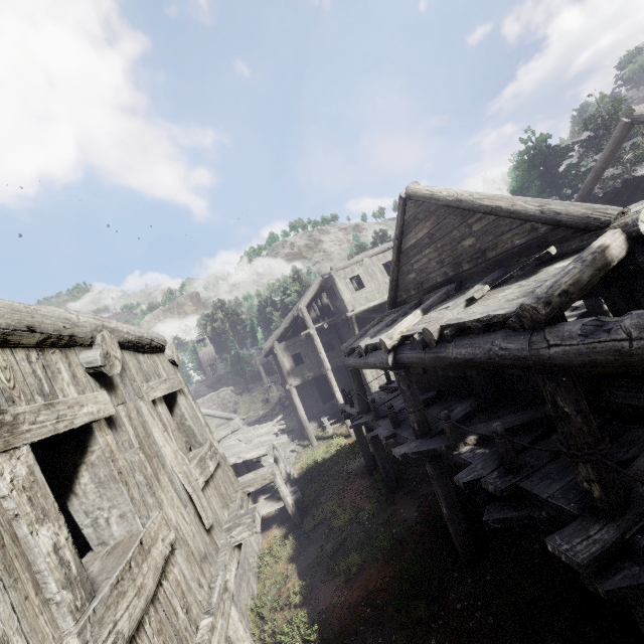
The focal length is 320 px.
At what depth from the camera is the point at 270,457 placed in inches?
589

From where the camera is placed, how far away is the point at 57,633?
1530mm

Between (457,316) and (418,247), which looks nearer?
(457,316)

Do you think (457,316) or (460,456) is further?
(460,456)

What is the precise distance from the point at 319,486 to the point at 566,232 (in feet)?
49.9

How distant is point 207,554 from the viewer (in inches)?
131

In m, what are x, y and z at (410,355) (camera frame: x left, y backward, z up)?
(-2.03, -7.41, -0.78)

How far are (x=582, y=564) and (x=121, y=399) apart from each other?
5150mm

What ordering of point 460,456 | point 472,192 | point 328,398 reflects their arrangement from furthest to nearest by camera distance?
point 328,398 → point 472,192 → point 460,456

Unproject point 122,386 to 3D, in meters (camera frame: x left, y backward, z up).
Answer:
(2.05, -3.30, -0.67)

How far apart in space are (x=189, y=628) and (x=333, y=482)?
49.6 ft

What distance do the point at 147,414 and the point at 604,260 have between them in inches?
244

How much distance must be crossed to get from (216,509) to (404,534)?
772 cm

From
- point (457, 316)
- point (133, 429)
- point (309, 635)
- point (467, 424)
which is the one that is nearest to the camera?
point (133, 429)

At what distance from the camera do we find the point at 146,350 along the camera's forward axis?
14.7 feet

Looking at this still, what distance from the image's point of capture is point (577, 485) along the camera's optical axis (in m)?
4.55

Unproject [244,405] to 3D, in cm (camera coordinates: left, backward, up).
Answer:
(1032, -4262, -1099)

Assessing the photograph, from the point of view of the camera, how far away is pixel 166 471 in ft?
11.1

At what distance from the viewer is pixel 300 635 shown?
8.84m

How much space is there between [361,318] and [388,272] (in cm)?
387

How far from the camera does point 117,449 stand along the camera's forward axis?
2.63 metres

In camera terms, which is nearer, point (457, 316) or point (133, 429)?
point (133, 429)

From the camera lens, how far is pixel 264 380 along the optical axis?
51.4 m
